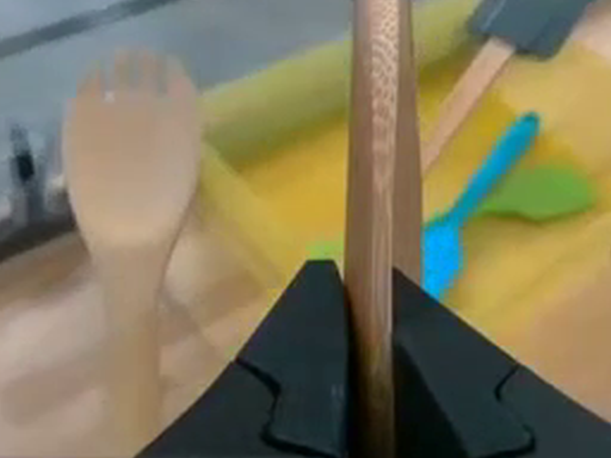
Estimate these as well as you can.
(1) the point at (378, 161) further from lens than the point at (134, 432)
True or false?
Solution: False
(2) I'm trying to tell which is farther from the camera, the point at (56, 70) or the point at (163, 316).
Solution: The point at (56, 70)
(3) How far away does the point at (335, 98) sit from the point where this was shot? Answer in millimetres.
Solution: 497 mm
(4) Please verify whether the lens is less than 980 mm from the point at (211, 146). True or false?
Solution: True
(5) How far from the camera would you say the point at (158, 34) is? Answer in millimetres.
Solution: 2085 mm
